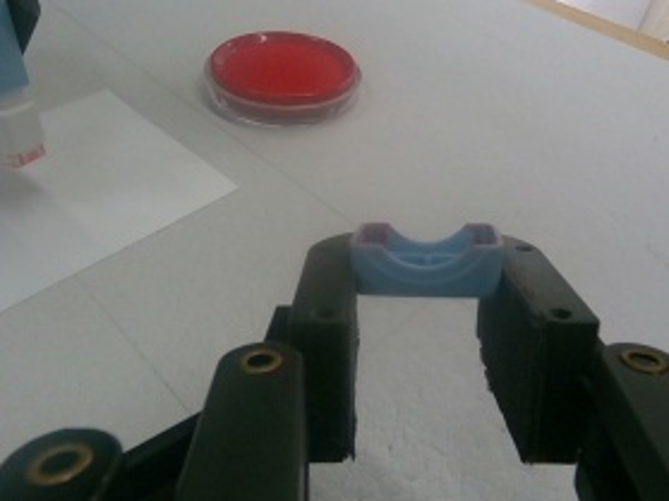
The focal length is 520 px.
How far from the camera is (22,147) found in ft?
0.635

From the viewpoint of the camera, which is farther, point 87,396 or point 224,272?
point 224,272

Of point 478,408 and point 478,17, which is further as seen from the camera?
point 478,17

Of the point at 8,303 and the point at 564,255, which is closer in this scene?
the point at 8,303

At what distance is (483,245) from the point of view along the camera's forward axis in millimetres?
78

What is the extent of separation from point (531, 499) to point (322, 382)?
10.2cm

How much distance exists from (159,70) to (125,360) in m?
0.183

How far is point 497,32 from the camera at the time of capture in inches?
14.04

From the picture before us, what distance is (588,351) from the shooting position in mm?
65

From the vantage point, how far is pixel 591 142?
265 millimetres

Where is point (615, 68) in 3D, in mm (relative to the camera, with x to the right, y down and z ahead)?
(187, -121, 331)

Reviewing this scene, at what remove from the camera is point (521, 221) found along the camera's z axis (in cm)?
21.6

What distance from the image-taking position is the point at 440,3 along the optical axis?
15.22 inches

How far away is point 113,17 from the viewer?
0.330m

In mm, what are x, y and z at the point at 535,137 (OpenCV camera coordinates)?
(105, -59, 264)

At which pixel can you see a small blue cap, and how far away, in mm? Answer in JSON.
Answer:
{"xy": [430, 264], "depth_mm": 80}

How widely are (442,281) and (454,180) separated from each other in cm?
16.3

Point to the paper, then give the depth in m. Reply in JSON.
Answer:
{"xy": [46, 202], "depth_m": 0.208}

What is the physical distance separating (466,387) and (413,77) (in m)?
0.202
